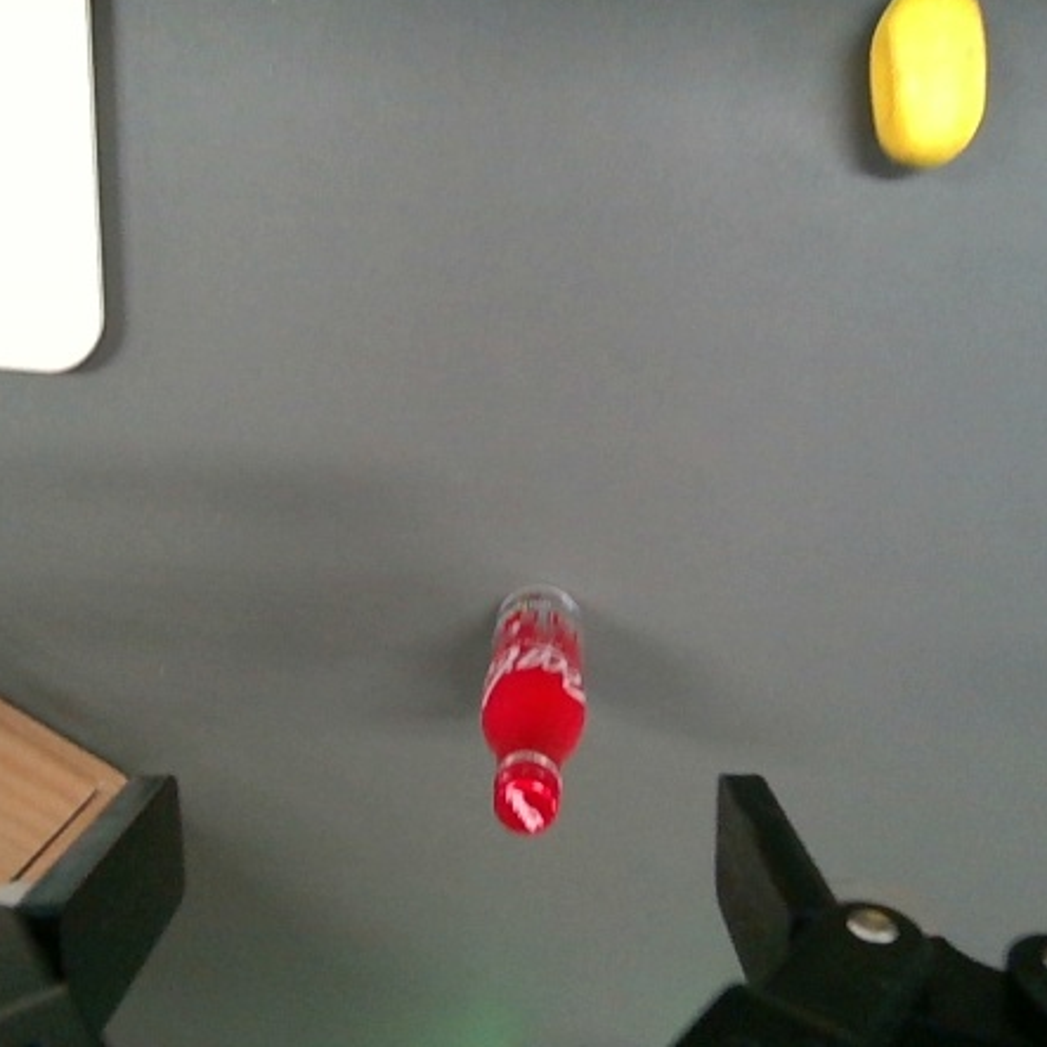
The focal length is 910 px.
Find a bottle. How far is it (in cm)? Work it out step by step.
Position in the image: (535, 686)
Edge pixels: (483, 710), (584, 710)
Apparent size = 584 − 483 = 101 px
Physical size ≈ 4.8 cm
Distance from the camera = focal length × physical size / apparent size = 910 × 4.8 / 101 = 43.2 cm
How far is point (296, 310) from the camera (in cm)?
51.2
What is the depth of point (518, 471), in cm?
52.7
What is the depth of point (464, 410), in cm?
52.0
